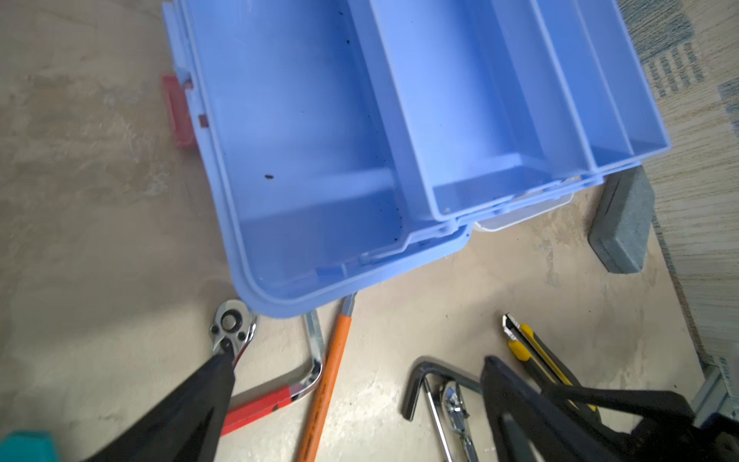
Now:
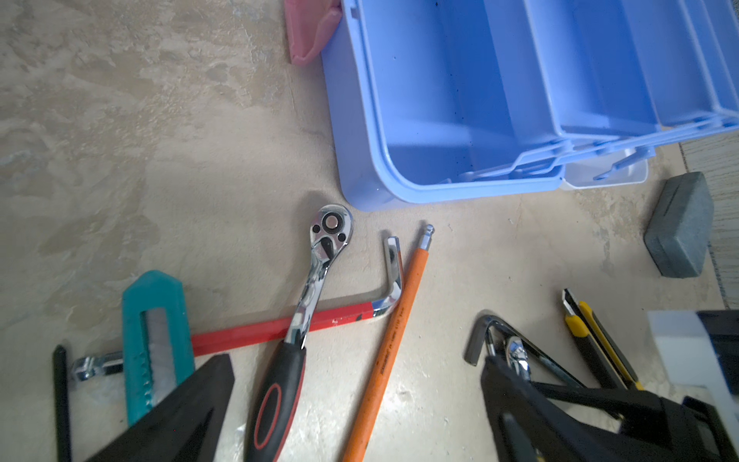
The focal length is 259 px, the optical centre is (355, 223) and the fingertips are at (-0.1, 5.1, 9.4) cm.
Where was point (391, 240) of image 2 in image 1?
[308, 315]
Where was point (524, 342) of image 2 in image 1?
[463, 382]
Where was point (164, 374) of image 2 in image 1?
out of view
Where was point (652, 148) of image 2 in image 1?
[559, 197]
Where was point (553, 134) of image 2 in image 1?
[432, 216]
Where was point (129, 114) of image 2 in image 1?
out of view
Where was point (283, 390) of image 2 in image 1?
out of view
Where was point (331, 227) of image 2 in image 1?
[229, 327]
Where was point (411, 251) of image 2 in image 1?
[332, 320]
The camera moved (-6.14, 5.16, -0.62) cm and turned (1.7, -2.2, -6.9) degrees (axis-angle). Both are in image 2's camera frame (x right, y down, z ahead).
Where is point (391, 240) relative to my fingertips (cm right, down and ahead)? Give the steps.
Match in image 1: (308, 315)
Lens distortion: small
With the camera's turn undone = (308, 315) rotated by (-1.7, 2.2, 6.9) degrees = (307, 317)
Parallax in x = 307 − 391 = -84 px
Pixels from centre = 307 − 355 = -48 px
Depth = (focal length × move right − pixels from centre × move ahead) ÷ parallax = (259 × (-6.14) − (-48) × (-0.62)) ÷ (-84) = (-1590.26 − 29.76) ÷ (-84) = -1620.02 ÷ (-84) = 19.3 cm
Right of the camera = (x − centre x) × depth ÷ focal length = (391 − 355) × 19.3 ÷ 259 = 2.7 cm
Down from the camera = (y − centre y) × depth ÷ focal length = (240 − 223) × 19.3 ÷ 259 = 1.3 cm
Offset = (right, down, depth) − fingertips = (2.7, 1.3, 19.3) − (-0.1, 5.1, 9.4) = (2.8, -3.8, 9.9) cm
Between the fingers? no
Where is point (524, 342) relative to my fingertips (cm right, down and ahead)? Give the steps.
Match in image 1: (463, 382)
Lens distortion: small
With the camera's turn undone = (463, 382) rotated by (-1.7, 2.2, 6.9) degrees = (456, 408)
Parallax in x = 456 − 524 = -68 px
Pixels from centre = 456 − 355 = 101 px
Depth = (focal length × move right − pixels from centre × move ahead) ÷ parallax = (259 × (-6.14) − 101 × (-0.62)) ÷ (-68) = (-1590.26 − (-62.62)) ÷ (-68) = -1527.64 ÷ (-68) = 22.5 cm
Right of the camera ≈ 14.8 cm
Down from the camera ≈ 9.7 cm
Offset = (right, down, depth) − fingertips = (14.8, 9.7, 22.5) − (-0.1, 5.1, 9.4) = (14.9, 4.6, 13.1) cm
Between the fingers? no
